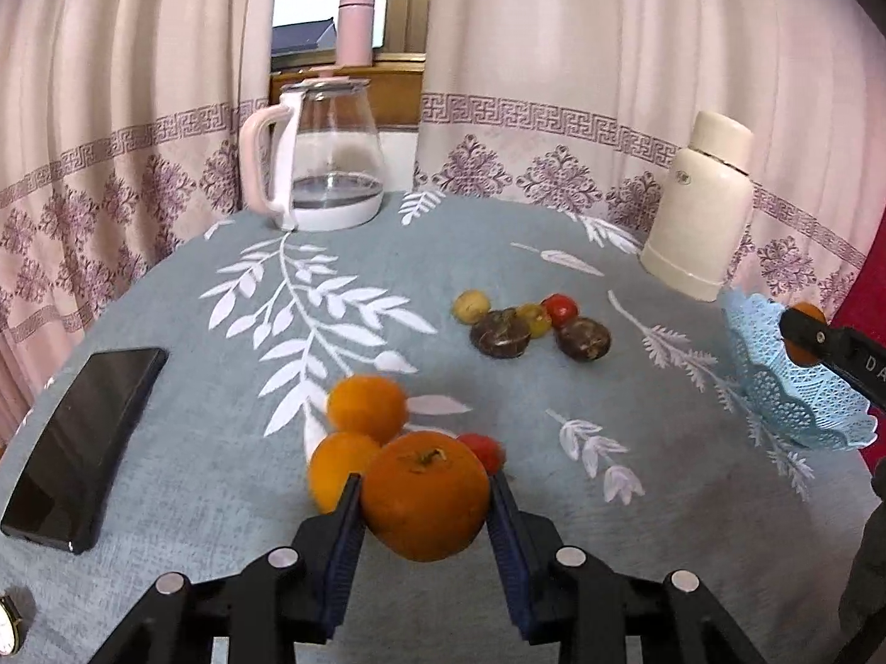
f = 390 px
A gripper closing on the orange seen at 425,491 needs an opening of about 3.6 centimeters.
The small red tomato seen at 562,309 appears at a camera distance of 29.3 centimeters.
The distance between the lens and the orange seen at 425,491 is 9.9 centimeters.
